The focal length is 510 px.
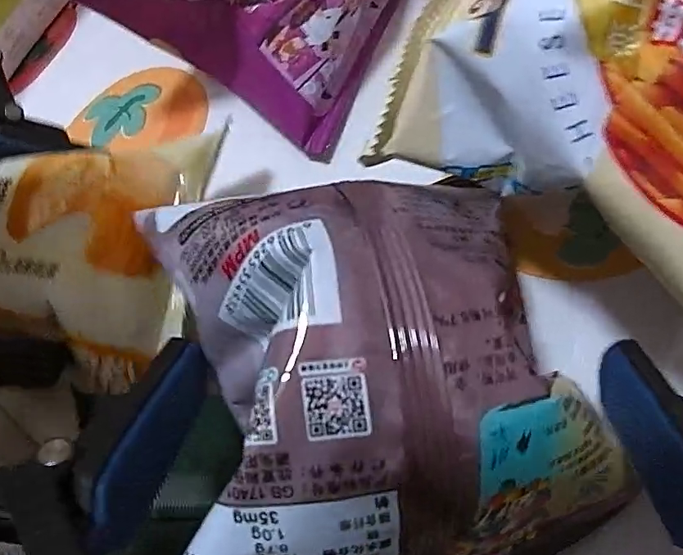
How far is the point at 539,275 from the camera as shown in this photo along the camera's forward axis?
141 mm

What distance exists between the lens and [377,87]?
179mm

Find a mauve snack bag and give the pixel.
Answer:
[366,345]

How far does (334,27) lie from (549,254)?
0.353ft

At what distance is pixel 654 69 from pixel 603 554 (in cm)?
11.8

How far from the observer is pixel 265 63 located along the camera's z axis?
169 mm

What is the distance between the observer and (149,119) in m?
0.209

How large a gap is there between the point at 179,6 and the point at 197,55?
26 mm

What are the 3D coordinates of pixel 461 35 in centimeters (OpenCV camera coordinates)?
(2.5, -5.1, 9.6)

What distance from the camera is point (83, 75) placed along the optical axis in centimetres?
23.5

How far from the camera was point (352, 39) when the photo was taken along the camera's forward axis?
171 mm

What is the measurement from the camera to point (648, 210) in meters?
0.080

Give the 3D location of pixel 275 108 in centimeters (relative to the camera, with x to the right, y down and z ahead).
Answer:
(-2.6, -6.2, 17.9)

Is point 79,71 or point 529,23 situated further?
point 79,71

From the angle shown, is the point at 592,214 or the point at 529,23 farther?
the point at 592,214

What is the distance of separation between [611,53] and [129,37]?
24.8 centimetres

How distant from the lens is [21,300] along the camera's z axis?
0.127 m

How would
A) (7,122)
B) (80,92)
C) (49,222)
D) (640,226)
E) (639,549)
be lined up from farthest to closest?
(80,92)
(7,122)
(49,222)
(639,549)
(640,226)
